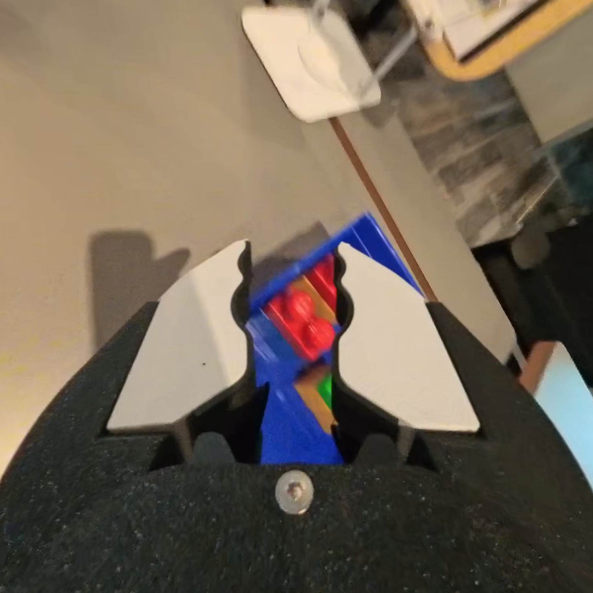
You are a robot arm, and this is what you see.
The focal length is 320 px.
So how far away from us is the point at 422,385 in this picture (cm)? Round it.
Roughly 7cm from the viewpoint.

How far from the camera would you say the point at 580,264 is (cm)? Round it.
Its depth is about 87cm.

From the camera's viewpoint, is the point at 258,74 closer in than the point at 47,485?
no

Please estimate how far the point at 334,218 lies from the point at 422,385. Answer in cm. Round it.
Just about 38cm.

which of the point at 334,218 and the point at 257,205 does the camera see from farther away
It would be the point at 334,218.

